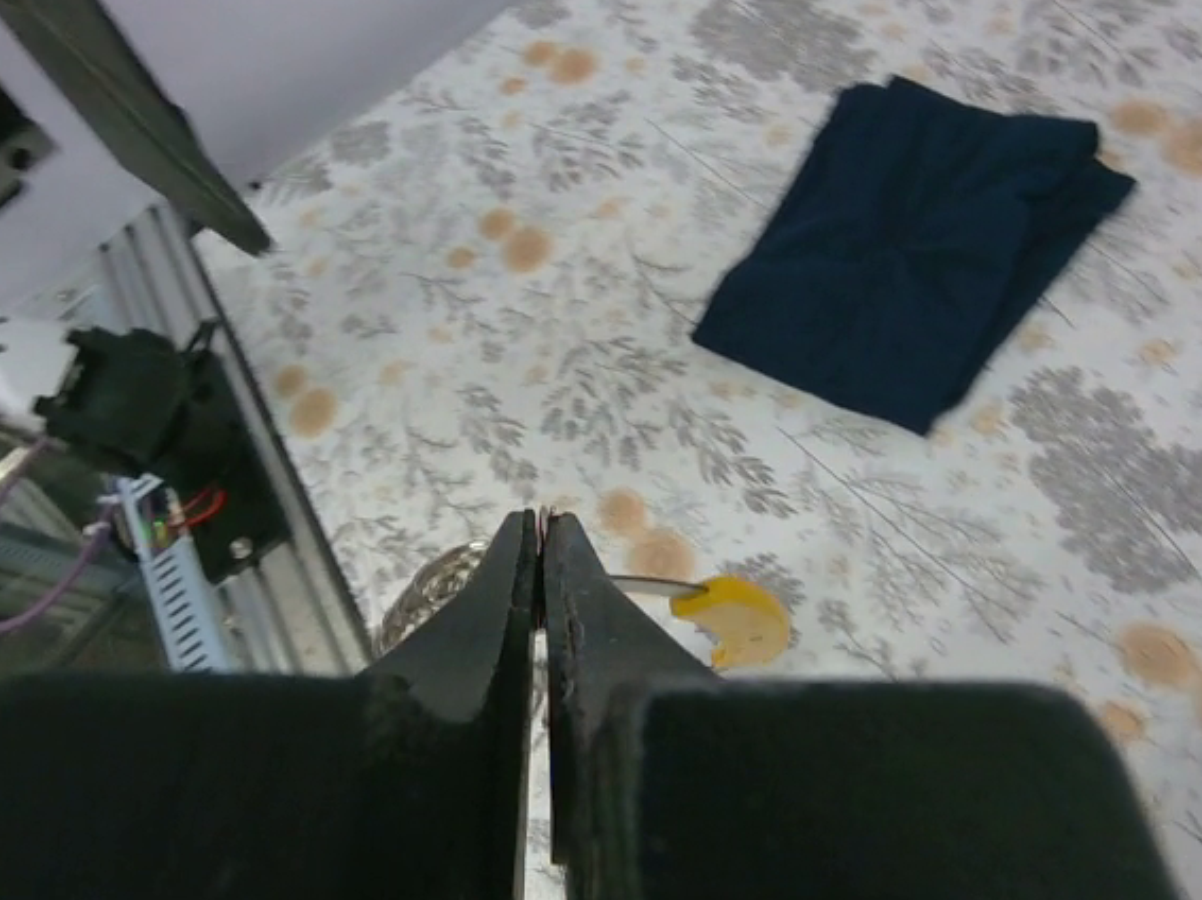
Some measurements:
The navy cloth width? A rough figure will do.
Around 167 millimeters
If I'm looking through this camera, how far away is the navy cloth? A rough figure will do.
Around 487 millimeters
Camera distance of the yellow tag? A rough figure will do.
Around 454 millimeters
